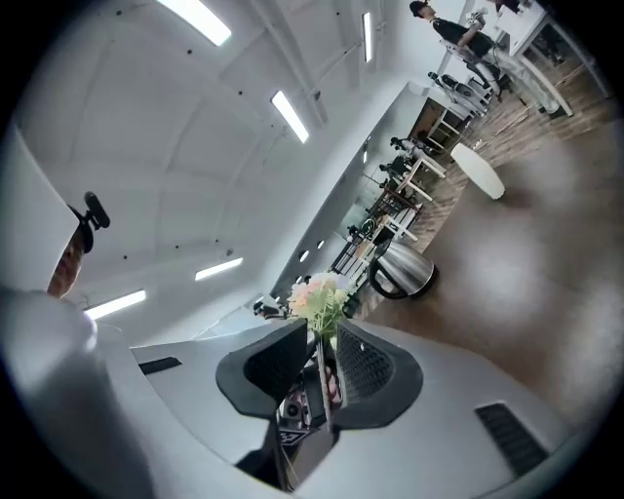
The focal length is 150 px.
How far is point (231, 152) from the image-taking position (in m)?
2.133

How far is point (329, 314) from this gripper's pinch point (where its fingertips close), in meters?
0.149

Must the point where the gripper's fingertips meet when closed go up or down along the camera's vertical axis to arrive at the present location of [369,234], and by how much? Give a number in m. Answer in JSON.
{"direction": "up", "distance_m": 0.302}

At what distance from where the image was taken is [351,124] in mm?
3053

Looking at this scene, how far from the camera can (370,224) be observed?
2.518 metres

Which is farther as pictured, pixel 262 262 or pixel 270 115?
pixel 262 262

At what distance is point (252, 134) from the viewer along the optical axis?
2.189m

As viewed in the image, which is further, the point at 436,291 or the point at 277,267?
the point at 277,267

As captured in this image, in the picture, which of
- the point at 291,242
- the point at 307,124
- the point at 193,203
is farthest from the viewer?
the point at 291,242

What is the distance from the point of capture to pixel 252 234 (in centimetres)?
399.0

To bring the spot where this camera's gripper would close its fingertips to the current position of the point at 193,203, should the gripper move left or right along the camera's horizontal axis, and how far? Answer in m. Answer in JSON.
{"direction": "left", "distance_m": 2.216}

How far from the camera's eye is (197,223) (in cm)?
240.4

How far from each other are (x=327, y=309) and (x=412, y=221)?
350.1cm

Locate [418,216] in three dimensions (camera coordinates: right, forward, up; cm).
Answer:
(215.2, 279.9, 69.4)

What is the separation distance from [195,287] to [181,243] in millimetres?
1054

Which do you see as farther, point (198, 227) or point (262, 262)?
point (262, 262)

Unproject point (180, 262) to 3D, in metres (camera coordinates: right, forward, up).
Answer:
(-2.713, 2.285, -0.269)

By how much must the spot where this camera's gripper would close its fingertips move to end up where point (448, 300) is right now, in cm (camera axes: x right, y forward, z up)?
(35.0, 20.0, -8.4)

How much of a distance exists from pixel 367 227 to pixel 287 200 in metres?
2.244

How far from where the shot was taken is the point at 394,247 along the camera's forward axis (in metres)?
0.459

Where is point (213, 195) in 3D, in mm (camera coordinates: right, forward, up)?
(-2026, 2394, 1030)

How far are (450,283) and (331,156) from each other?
3.840 metres

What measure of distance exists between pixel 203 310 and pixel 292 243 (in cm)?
273.2

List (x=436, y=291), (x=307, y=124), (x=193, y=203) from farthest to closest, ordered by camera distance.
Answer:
(x=307, y=124)
(x=193, y=203)
(x=436, y=291)

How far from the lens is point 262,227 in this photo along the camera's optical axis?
396.0 centimetres

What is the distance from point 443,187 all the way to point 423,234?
47.06 inches

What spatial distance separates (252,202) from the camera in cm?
343.4
